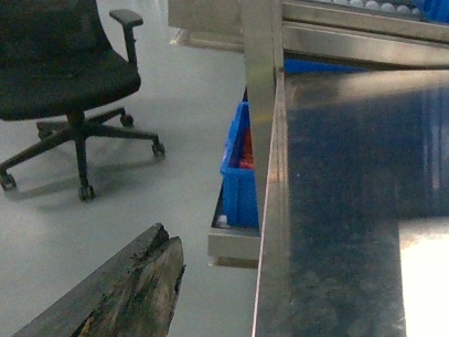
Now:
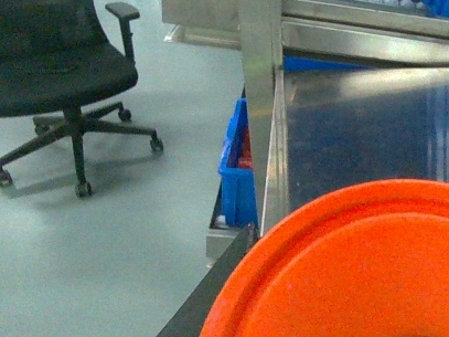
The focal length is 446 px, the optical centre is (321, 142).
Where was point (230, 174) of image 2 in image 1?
[231, 174]
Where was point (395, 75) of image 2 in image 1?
[391, 77]
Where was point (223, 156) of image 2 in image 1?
[225, 156]
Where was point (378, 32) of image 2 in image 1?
[375, 36]
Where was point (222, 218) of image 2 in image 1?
[223, 217]
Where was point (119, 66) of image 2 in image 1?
[122, 72]
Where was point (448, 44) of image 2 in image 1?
[442, 48]
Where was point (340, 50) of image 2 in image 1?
[339, 53]
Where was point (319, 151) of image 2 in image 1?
[318, 147]
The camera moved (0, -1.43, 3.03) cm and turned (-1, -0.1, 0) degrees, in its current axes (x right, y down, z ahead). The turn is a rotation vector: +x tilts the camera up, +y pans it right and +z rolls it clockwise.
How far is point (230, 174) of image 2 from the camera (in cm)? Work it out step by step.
Same point in image 1: (231, 174)
Lens distortion: small
Corrected for the turn = (231, 174) rotated by (1, 0.1, 0) degrees = (232, 166)
Shift in y = 166 − 174 = -8 px, too small to triangulate
Depth by eye ≈ 96.4 cm
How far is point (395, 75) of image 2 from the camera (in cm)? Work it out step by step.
Same point in image 1: (391, 77)
Lens distortion: small
Corrected for the turn = (391, 77) rotated by (1, 0.1, 0) degrees = (392, 69)
Shift in y = 69 − 75 = -6 px, too small to triangulate
Depth by eye ≈ 71.1 cm
